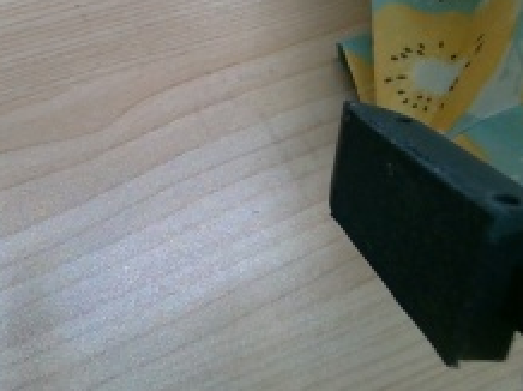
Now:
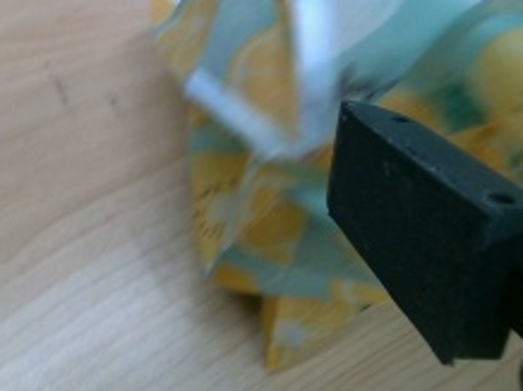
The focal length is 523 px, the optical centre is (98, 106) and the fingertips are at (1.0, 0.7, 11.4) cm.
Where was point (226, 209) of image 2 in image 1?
[436, 77]
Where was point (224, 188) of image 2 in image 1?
[430, 51]
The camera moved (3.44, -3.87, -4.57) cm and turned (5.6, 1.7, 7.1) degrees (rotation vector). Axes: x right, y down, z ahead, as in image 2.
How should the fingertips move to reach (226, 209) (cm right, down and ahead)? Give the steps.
In image 1: (436, 77)
Lens distortion: small
Corrected for the turn = (436, 77) rotated by (-5.6, -1.7, -7.1) degrees = (410, 88)
Shift in x = 410 − 226 = 184 px
Pixels from centre = 410 − 98 = 312 px
Depth = (focal length × move right − pixels from centre × move ahead) ÷ shift = (523 × 3.44 − 312 × (-4.57)) ÷ 184 = (1799.12 − (-1425.84)) ÷ 184 = 3224.96 ÷ 184 = 17.5 cm
Right of the camera = (x − centre x) × depth ÷ focal length = (226 − 98) × 17.5 ÷ 523 = 4.3 cm
Down from the camera = (y − centre y) × depth ÷ focal length = (209 − 106) × 17.5 ÷ 523 = 3.4 cm
Offset = (right, down, depth) − fingertips = (4.3, 3.4, 17.5) − (1.0, 0.7, 11.4) = (3.3, 2.7, 6.1) cm
Between the fingers? no
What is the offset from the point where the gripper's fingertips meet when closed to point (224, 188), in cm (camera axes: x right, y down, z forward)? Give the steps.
In image 1: (430, 51)
Lens distortion: small
Corrected for the turn = (430, 51) rotated by (-5.6, -1.7, -7.1) degrees = (400, 64)
Shift in x = 400 − 224 = 176 px
Pixels from centre = 400 − 98 = 302 px
Depth = (focal length × move right − pixels from centre × move ahead) ÷ shift = (523 × 3.44 − 302 × (-4.57)) ÷ 176 = (1799.12 − (-1380.14)) ÷ 176 = 3179.26 ÷ 176 = 18.1 cm
Right of the camera = (x − centre x) × depth ÷ focal length = (224 − 98) × 18.1 ÷ 523 = 4.4 cm
Down from the camera = (y − centre y) × depth ÷ focal length = (188 − 106) × 18.1 ÷ 523 = 2.8 cm
Offset = (right, down, depth) − fingertips = (4.4, 2.8, 18.1) − (1.0, 0.7, 11.4) = (3.4, 2.1, 6.7) cm
Between the fingers? no
